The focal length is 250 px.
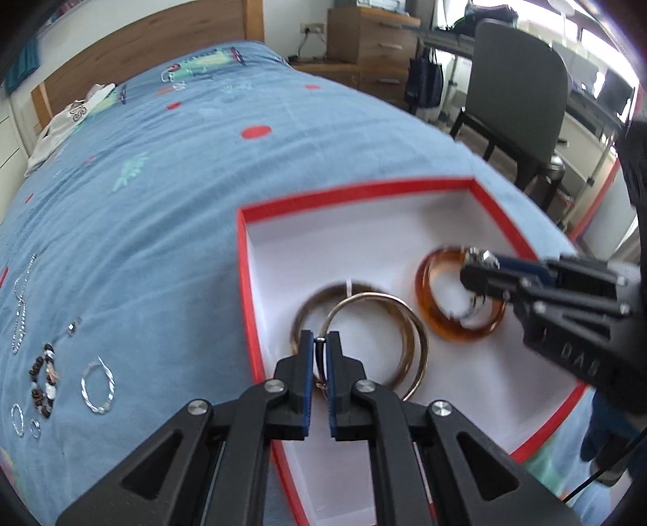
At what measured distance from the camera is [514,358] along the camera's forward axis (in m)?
0.13

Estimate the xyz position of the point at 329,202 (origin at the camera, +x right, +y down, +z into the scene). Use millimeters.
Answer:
(6, -49, 170)

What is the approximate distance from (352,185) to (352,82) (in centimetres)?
149.0

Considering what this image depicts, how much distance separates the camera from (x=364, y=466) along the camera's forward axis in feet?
0.35

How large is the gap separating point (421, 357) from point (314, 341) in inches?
2.63

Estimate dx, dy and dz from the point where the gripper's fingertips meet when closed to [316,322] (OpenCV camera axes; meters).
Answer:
(-0.002, -0.004, 0.021)

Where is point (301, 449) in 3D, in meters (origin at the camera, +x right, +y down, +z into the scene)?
(-0.010, 0.097, 0.110)

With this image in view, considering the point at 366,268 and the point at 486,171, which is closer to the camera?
the point at 366,268

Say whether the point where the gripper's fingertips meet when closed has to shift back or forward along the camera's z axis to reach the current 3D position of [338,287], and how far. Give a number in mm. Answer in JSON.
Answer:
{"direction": "forward", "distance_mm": 25}

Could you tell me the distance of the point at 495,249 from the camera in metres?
0.18

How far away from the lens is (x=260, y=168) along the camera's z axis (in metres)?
0.24

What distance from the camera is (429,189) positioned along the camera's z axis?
0.598 ft

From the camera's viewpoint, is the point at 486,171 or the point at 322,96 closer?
the point at 486,171

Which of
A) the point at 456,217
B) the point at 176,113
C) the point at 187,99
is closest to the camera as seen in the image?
the point at 456,217

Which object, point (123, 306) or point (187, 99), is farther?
point (187, 99)

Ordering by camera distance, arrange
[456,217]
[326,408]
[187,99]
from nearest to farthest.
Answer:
1. [326,408]
2. [456,217]
3. [187,99]

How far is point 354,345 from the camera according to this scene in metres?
0.14

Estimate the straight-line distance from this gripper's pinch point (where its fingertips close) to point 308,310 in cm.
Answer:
2.3

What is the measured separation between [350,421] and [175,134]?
1.501 ft

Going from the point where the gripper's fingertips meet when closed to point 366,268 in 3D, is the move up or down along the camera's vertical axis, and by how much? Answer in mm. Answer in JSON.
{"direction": "up", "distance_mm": 37}

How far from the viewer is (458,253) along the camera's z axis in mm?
169

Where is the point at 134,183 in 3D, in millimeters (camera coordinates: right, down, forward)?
(-241, -115, 241)

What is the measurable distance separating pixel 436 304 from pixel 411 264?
4.0cm

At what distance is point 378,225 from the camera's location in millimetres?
193

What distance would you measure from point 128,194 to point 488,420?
414 millimetres

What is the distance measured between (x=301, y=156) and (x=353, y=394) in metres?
0.24

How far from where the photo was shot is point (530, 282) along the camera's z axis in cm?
9.0
